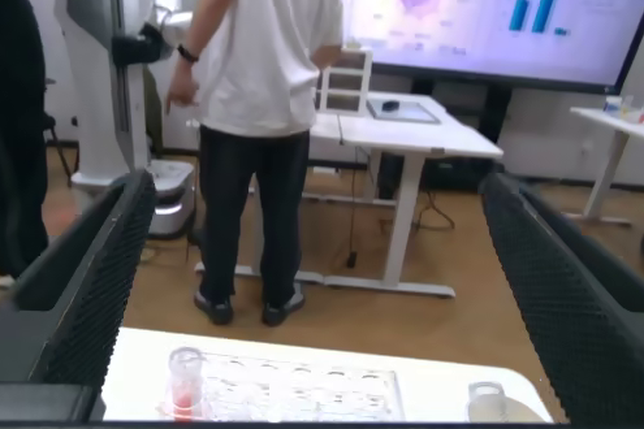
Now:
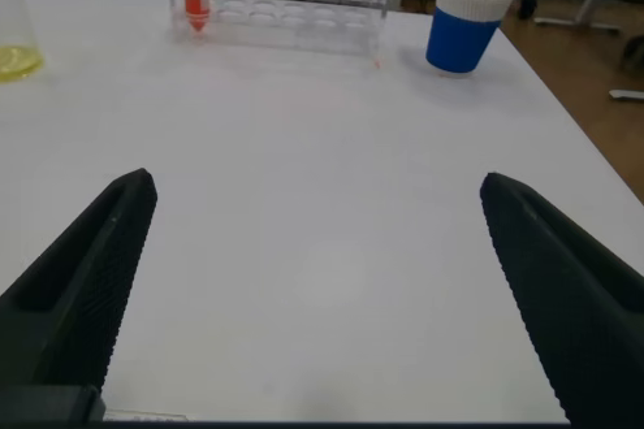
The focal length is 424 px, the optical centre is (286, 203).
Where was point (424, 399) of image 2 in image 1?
out of view
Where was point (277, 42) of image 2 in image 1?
out of view
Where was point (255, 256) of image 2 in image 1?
out of view
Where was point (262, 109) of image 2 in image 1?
out of view
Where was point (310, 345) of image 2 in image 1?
out of view
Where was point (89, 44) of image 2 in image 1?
out of view
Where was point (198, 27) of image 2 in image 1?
out of view
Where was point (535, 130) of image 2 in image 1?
out of view
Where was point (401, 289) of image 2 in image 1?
out of view
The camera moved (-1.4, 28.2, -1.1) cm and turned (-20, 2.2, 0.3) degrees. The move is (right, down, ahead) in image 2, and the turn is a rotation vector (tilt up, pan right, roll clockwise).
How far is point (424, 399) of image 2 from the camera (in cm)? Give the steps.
In image 1: out of view, so can't triangulate
Estimated depth: about 22.5 cm
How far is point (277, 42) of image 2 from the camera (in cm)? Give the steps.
In image 1: out of view, so can't triangulate
Estimated depth: about 50.6 cm
